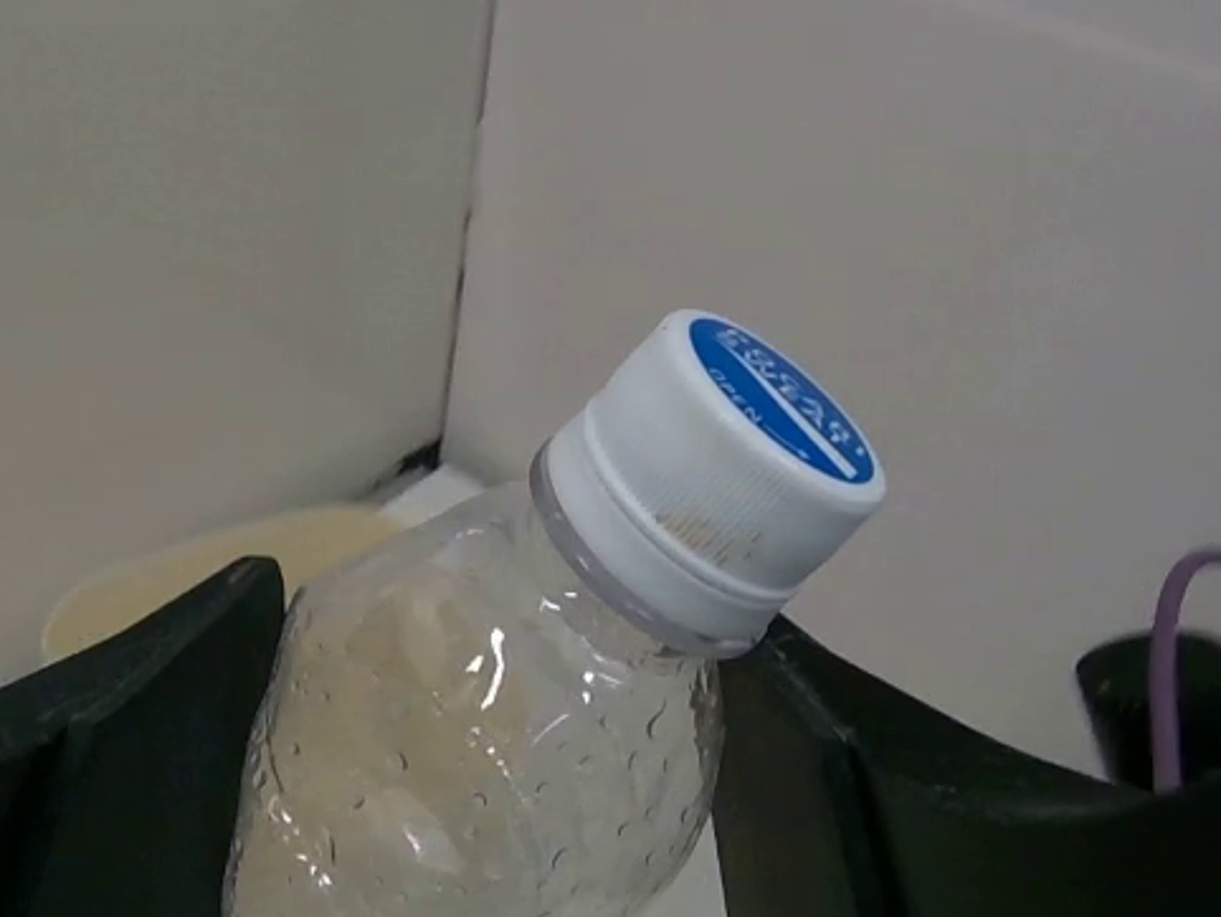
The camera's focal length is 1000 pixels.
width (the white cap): 28 mm
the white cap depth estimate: 94 mm
